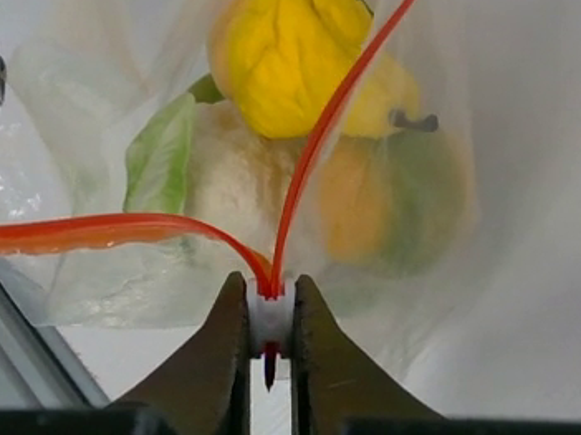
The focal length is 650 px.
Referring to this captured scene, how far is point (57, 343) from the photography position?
15.73 inches

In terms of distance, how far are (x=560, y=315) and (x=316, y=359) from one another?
0.25 m

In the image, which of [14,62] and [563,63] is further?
[14,62]

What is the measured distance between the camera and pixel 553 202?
32.7 centimetres

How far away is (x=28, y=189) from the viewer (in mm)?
425

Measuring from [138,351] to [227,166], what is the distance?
159 millimetres

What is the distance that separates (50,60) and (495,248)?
1.009 ft

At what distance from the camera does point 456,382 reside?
0.33 m

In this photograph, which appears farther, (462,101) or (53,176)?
(53,176)

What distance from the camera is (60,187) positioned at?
1.364 feet

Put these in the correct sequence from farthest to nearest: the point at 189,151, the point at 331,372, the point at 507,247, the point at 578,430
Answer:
the point at 507,247 > the point at 189,151 > the point at 331,372 > the point at 578,430

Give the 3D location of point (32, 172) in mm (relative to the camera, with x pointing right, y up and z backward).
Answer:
(-171, 30, -425)

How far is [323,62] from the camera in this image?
25.8cm

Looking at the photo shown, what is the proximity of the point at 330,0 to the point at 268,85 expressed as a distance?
0.143 feet

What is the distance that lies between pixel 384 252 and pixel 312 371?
0.23m

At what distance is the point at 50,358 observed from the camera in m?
0.40

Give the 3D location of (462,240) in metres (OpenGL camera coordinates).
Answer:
(0.089, -0.012, -0.337)

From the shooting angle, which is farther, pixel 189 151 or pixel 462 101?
pixel 462 101

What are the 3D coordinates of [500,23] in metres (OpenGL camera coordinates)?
(0.112, 0.103, -0.350)

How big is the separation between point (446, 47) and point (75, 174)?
23.6cm

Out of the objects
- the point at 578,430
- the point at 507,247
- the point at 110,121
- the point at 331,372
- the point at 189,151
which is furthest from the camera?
the point at 110,121

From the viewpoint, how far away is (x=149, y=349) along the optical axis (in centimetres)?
38.0

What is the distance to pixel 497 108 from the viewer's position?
0.34 m
